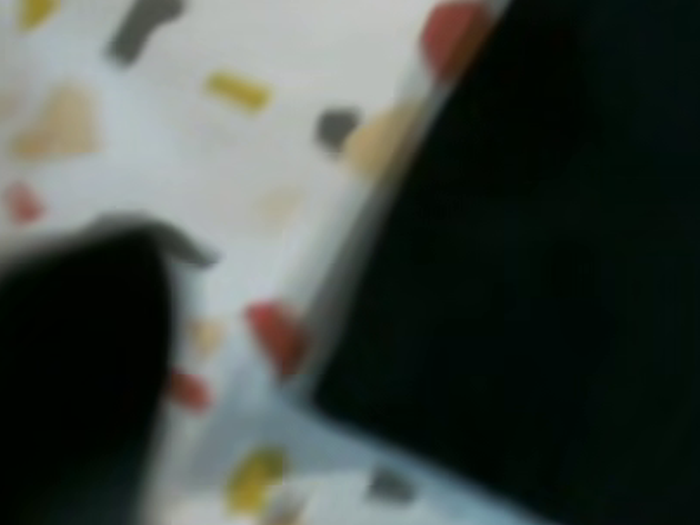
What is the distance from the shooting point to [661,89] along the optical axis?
0.498 feet

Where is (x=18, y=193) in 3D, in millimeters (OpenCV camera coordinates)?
(-51, -10, 162)

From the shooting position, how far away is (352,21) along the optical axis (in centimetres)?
15.9

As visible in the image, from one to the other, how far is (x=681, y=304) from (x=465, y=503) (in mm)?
52

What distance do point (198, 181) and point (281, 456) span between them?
48 mm

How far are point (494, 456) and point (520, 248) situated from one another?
37mm

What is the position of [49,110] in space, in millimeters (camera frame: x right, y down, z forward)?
(-46, -23, 161)

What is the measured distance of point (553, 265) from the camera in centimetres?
16.0

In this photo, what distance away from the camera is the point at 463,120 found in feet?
0.523

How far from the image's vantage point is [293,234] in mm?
162

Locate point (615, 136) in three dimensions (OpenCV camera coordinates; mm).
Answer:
(45, -22, 157)

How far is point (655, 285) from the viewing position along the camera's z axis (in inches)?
6.02

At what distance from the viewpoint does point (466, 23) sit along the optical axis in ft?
0.520

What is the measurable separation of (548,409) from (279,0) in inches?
3.19

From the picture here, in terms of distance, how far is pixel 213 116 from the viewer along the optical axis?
0.161m

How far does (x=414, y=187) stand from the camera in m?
0.161

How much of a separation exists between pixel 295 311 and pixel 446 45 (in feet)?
0.167
